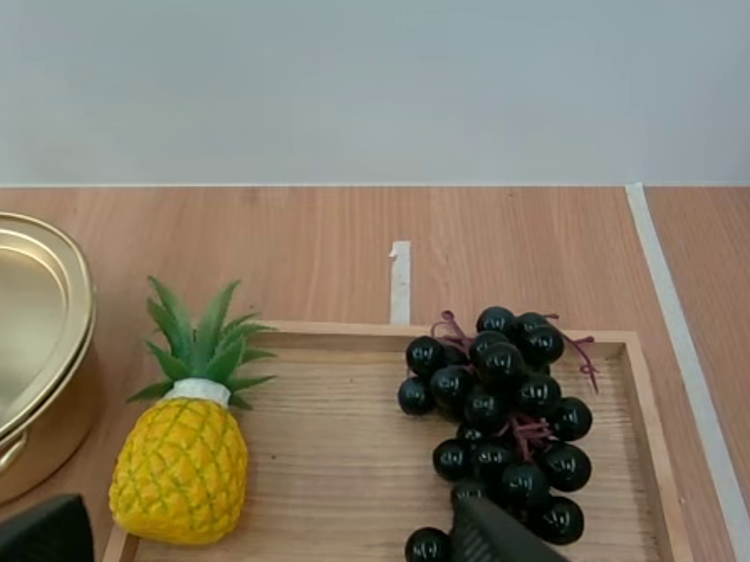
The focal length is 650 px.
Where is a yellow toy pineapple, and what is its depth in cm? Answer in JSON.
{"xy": [178, 485], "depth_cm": 27.2}
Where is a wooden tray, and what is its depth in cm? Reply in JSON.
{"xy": [343, 480], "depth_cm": 32.8}
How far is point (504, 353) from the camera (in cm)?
29.6
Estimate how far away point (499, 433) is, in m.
0.31
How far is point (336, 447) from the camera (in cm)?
34.0
